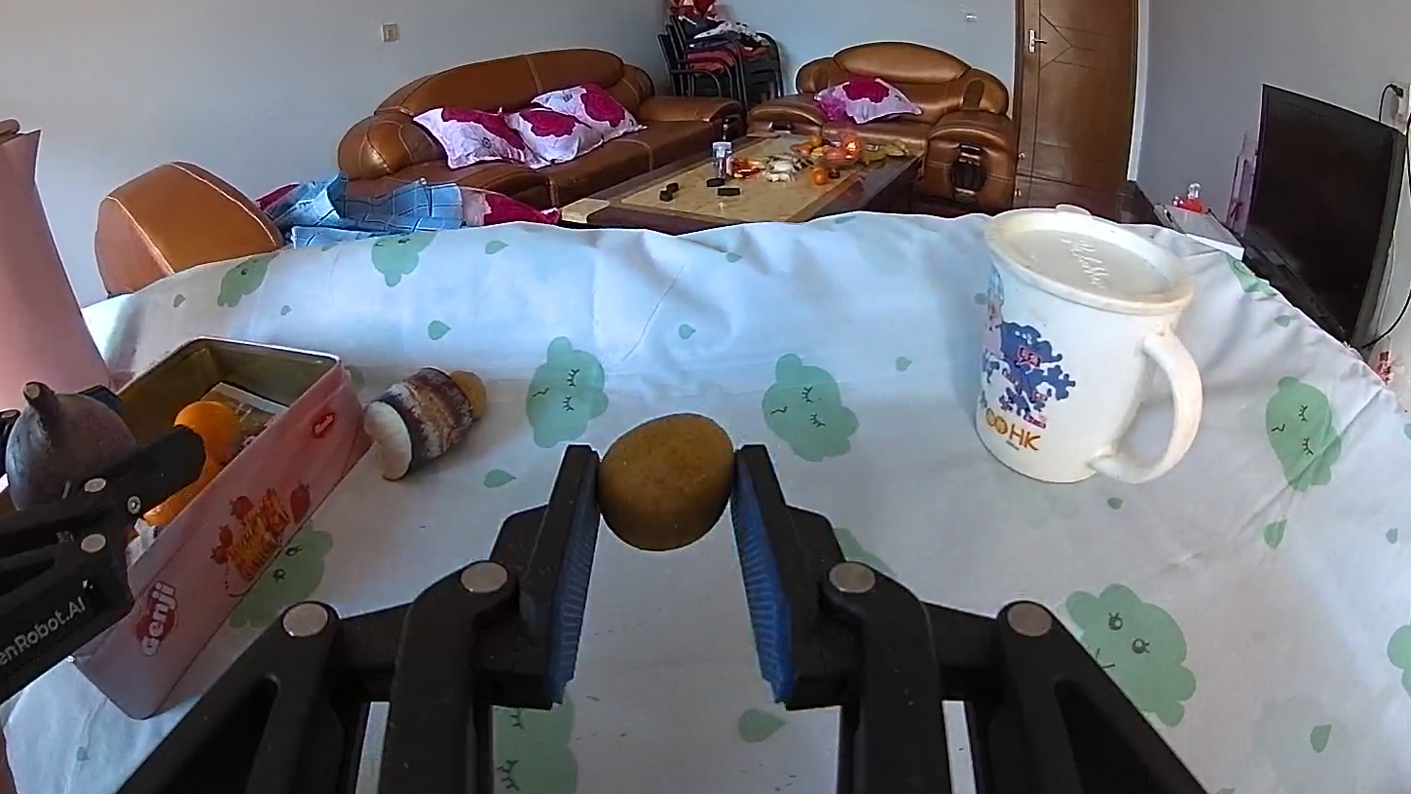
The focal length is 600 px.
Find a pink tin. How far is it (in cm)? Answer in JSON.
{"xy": [244, 514], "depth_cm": 19.2}
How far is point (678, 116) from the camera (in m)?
3.414
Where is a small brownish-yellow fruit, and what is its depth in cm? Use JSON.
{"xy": [665, 494], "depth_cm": 10.7}
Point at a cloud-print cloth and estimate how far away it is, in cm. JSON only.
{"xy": [848, 359], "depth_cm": 29.9}
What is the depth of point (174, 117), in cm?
172.5
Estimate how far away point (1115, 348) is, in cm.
17.5
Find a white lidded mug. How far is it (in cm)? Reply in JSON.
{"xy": [1077, 349], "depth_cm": 18.4}
